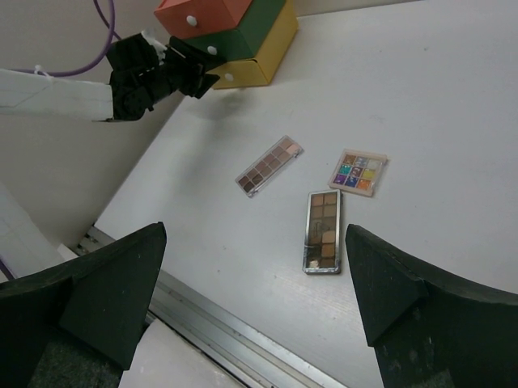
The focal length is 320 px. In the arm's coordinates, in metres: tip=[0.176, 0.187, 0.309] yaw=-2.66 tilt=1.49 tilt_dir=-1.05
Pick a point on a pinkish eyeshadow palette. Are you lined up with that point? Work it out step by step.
Pinkish eyeshadow palette: at (357, 173)
Spot straight below the gripper: (381, 339)
Offset right in the picture ≈ 0.010 m, ignoring height (the point only appears left of the landing spot because of the viewpoint)
Offset up in the picture ≈ 0.235 m
Picture right, in the arm's axes = (cos(yaw), sin(yaw)) = (cos(-2.66), sin(-2.66)) = (-0.886, -0.463)
Picture up, in the arm's axes = (-sin(yaw), cos(yaw)) = (0.463, -0.886)
Move = offset right × picture right + offset up × picture up = 0.010 × (-0.886, -0.463) + 0.235 × (0.463, -0.886) = (0.100, -0.213) m
Target = tip + move = (0.176, 0.187) + (0.100, -0.213) = (0.276, -0.026) m
Length of the move = √(0.100² + (-0.213)²) = 0.235 m
Lined up (within 0.02 m)? 0.235 ≥ 0.02, so no
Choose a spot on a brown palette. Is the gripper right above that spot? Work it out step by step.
Brown palette: at (322, 224)
Spot straight below the gripper: (381, 339)
Offset right in the picture ≈ -0.053 m
Offset up in the picture ≈ 0.161 m
Picture right, in the arm's axes = (cos(yaw), sin(yaw)) = (cos(-2.66), sin(-2.66)) = (-0.886, -0.463)
Picture up, in the arm's axes = (-sin(yaw), cos(yaw)) = (0.463, -0.886)
Move = offset right × picture right + offset up × picture up = -0.053 × (-0.886, -0.463) + 0.161 × (0.463, -0.886) = (0.122, -0.118) m
Target = tip + move = (0.176, 0.187) + (0.122, -0.118) = (0.298, 0.069) m
Length of the move = √(0.122² + (-0.118)²) = 0.170 m
Lined up (within 0.02 m)? 0.170 ≥ 0.02, so no
